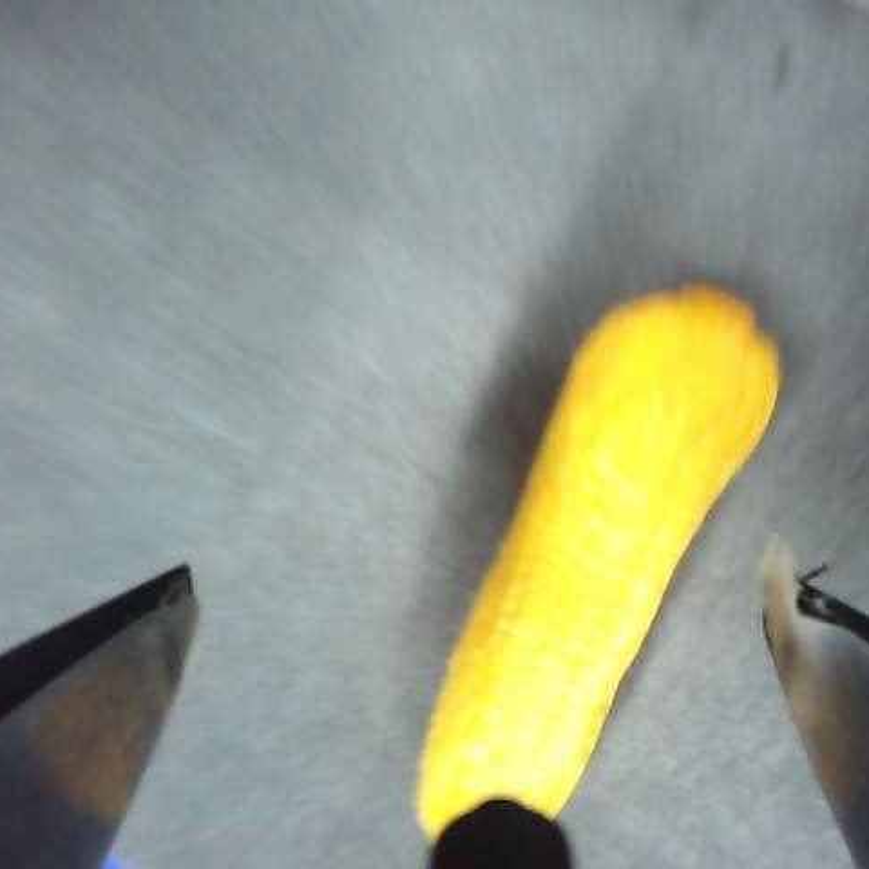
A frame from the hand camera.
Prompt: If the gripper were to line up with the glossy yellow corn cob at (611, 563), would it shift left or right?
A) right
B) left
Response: A

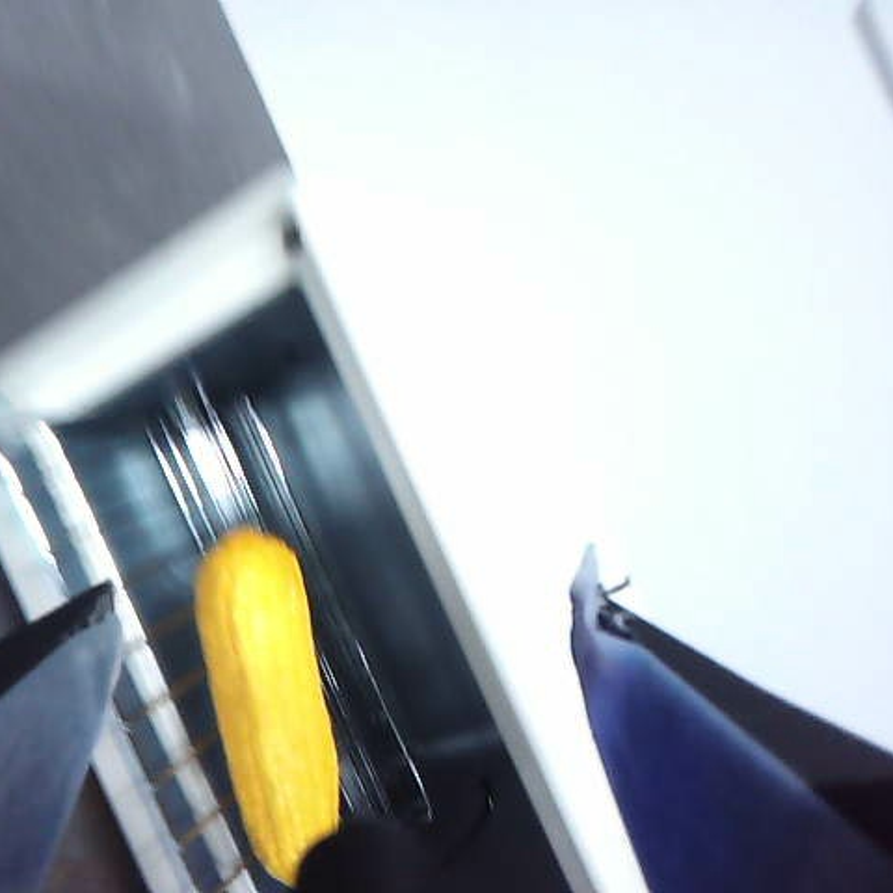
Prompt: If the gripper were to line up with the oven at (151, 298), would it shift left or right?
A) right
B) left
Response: B

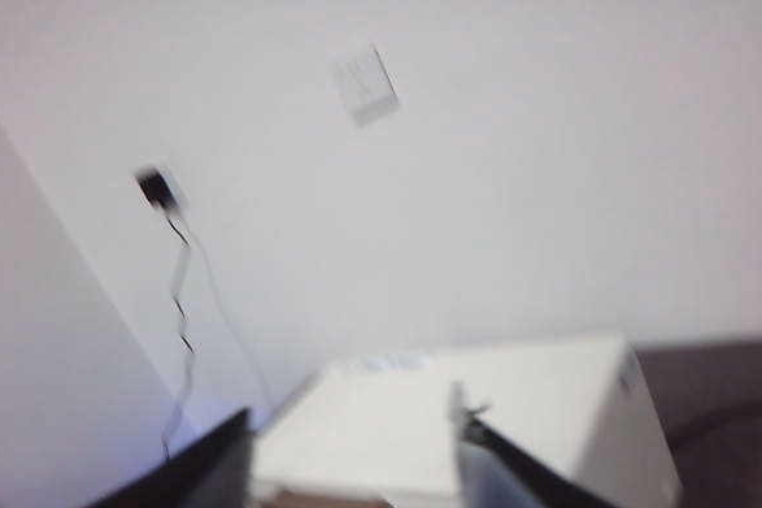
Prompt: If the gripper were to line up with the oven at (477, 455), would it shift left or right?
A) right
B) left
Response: A

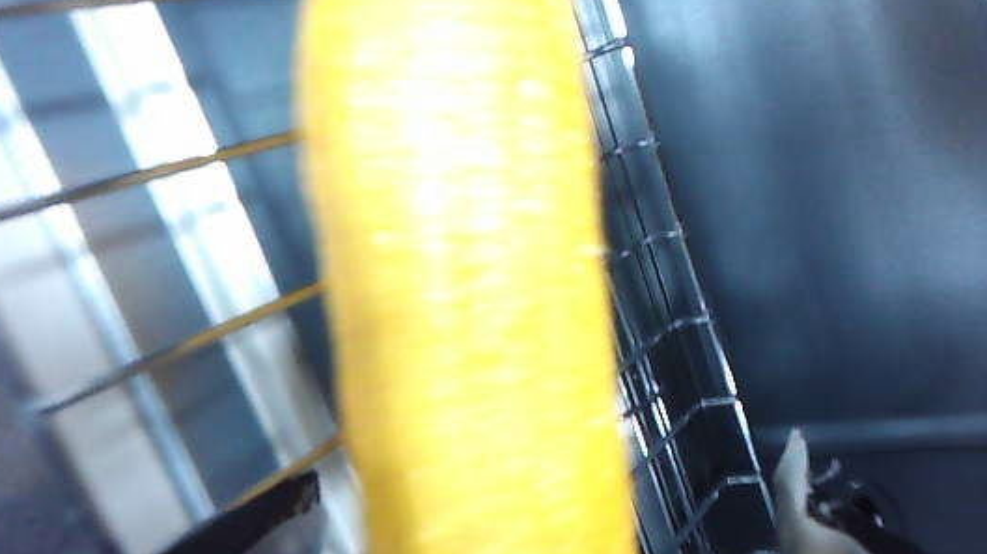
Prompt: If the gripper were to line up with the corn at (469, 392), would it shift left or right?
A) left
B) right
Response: A

